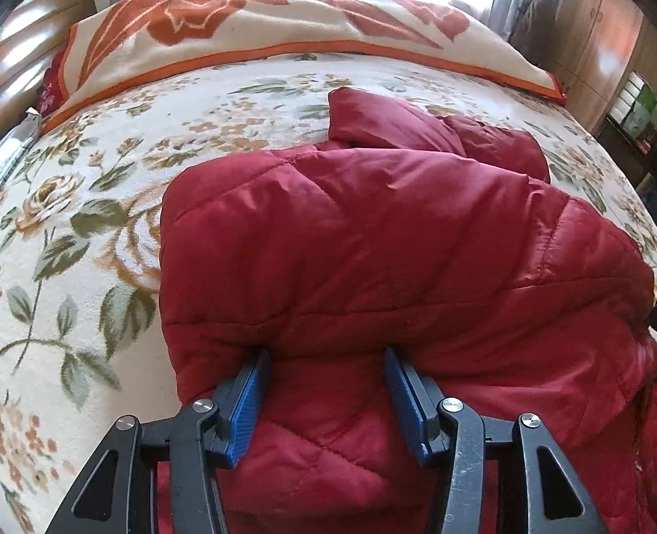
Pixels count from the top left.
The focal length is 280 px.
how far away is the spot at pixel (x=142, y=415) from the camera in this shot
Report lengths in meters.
0.118 m

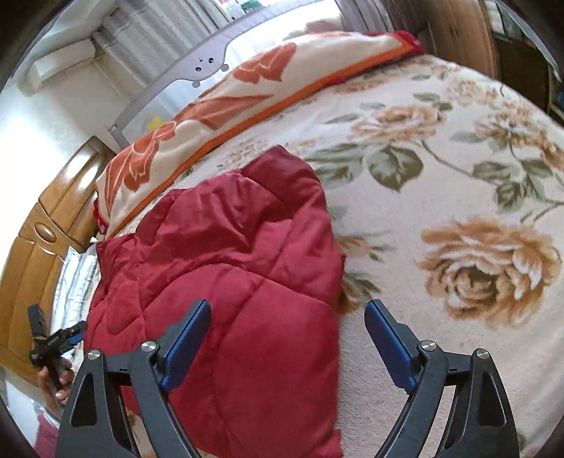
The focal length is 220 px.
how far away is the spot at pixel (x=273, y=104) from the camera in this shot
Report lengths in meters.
0.561 m

